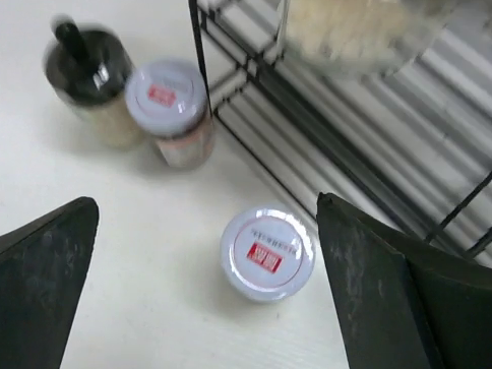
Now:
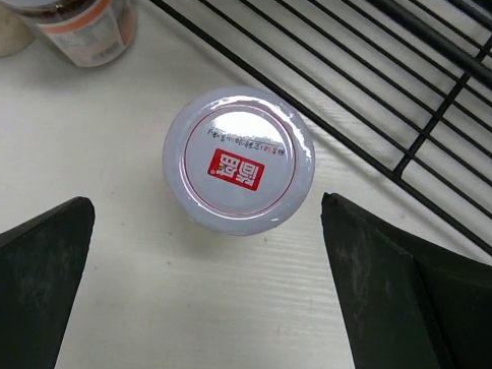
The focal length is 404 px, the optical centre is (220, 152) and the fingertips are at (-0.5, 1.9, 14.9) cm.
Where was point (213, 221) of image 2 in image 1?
[244, 288]
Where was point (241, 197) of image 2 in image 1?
[264, 276]
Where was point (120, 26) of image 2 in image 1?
[204, 146]
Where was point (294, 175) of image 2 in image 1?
[300, 267]
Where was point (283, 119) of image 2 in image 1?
[298, 232]
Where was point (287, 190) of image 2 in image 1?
[294, 276]
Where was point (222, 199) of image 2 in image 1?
[252, 275]
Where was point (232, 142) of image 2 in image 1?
[264, 240]
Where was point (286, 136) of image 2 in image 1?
[298, 242]
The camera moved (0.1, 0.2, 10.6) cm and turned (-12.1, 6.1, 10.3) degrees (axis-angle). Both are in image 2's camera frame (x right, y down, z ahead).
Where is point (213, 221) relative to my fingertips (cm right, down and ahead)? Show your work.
Match in image 1: (244, 288)
Lens distortion: small, but the parallax is too slight for a reliable depth
Depth ~ 15.8 cm
Right of the camera = (x - centre x) * depth / focal length = (213 - 220) * 15.8 / 404 = -0.3 cm
Down from the camera = (y - centre y) * depth / focal length = (221 - 152) * 15.8 / 404 = 2.7 cm
From the fingertips = (right, down, depth) - fingertips = (-0.3, 2.7, 15.8) - (-0.5, 1.9, 14.9) = (0.2, 0.8, 0.9) cm
Between the fingers? maybe
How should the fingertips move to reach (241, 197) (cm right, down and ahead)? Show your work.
Match in image 1: (264, 276)
Lens distortion: small, but the parallax is too slight for a reliable depth
Depth ~ 15.7 cm
Right of the camera = (x - centre x) * depth / focal length = (241 - 220) * 15.7 / 404 = 0.8 cm
Down from the camera = (y - centre y) * depth / focal length = (197 - 152) * 15.7 / 404 = 1.7 cm
From the fingertips = (right, down, depth) - fingertips = (0.8, 1.7, 15.7) - (-0.5, 1.9, 14.9) = (1.3, -0.2, 0.8) cm
Between the fingers? maybe
